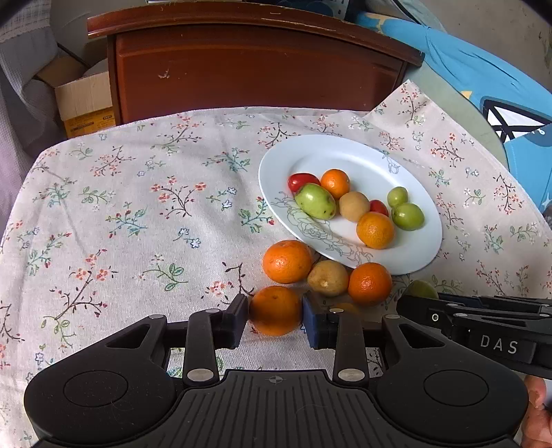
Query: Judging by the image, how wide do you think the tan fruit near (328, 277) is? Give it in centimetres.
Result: 2.8 centimetres.
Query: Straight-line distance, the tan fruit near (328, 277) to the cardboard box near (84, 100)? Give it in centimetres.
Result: 47.7 centimetres.
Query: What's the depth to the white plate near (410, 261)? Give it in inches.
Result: 8.1 inches.
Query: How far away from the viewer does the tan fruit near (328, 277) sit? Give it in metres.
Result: 0.171 metres.
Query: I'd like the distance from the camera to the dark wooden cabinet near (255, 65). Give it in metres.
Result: 0.284 metres.
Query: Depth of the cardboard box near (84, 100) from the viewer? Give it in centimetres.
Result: 30.7 centimetres.
